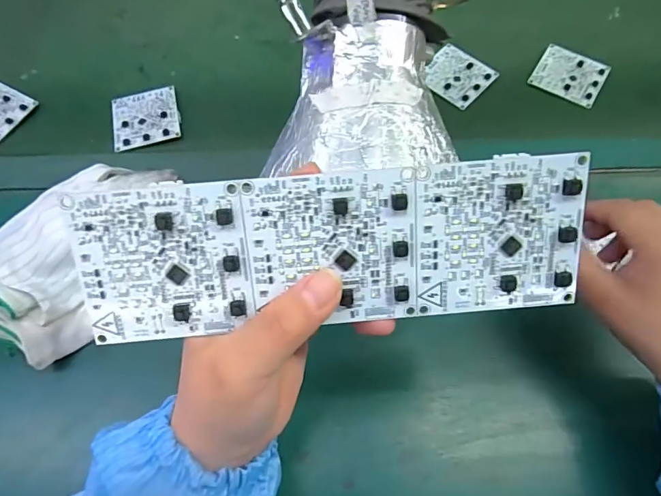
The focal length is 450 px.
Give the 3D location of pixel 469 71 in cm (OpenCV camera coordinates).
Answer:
(15.6, -19.9, 50.2)

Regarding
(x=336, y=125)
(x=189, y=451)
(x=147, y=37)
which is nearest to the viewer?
(x=189, y=451)

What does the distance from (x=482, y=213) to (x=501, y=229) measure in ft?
0.04

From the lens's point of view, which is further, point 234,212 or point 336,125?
point 336,125

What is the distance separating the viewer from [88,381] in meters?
0.36

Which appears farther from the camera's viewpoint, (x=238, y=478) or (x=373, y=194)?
(x=238, y=478)

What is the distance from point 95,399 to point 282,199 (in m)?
0.28

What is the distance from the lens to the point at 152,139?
0.45m

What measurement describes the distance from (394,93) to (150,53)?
0.38 meters

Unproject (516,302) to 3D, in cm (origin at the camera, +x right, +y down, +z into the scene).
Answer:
(8.3, 2.4, 19.9)

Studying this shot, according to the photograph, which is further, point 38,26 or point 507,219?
point 38,26

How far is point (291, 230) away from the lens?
0.18 metres

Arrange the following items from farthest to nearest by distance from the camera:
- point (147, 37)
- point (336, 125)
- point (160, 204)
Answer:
point (147, 37)
point (336, 125)
point (160, 204)

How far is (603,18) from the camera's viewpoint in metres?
0.57

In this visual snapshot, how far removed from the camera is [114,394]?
361 mm

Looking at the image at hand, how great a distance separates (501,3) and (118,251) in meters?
0.58

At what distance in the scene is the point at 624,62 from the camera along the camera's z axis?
0.54m

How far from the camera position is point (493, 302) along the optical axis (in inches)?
7.82

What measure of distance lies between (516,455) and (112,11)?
0.63 m

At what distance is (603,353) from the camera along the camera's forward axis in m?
0.36

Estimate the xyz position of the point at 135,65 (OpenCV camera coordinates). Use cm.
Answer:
(-22.1, -20.8, 50.8)

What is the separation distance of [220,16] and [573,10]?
17.71 inches

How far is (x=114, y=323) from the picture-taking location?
193 millimetres
